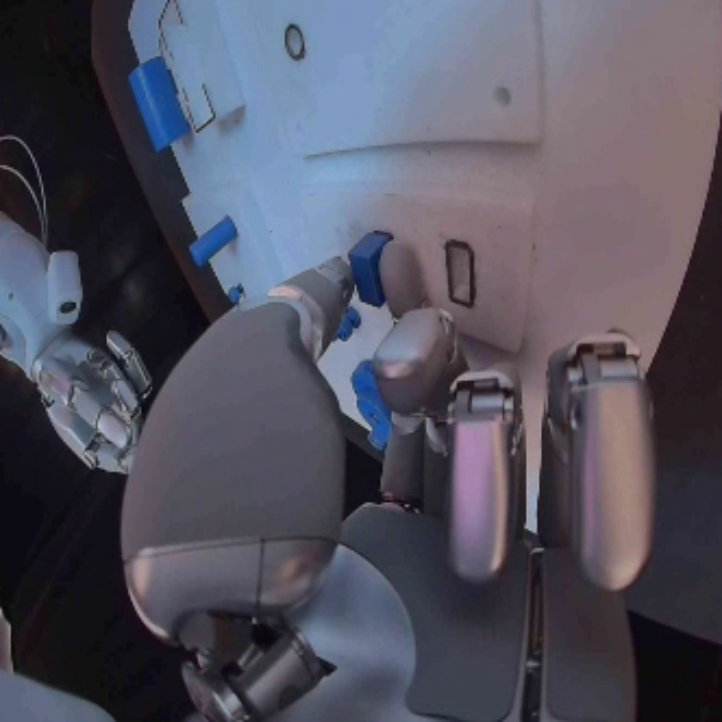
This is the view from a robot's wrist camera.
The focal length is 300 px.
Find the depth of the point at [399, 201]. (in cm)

about 11.4 centimetres

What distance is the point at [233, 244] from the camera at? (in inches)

about 9.7 inches

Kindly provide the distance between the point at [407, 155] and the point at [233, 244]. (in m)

about 0.196 metres

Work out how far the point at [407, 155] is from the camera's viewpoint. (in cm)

about 10.4 centimetres

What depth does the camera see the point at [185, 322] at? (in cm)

about 111.1 centimetres

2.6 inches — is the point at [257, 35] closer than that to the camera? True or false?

false

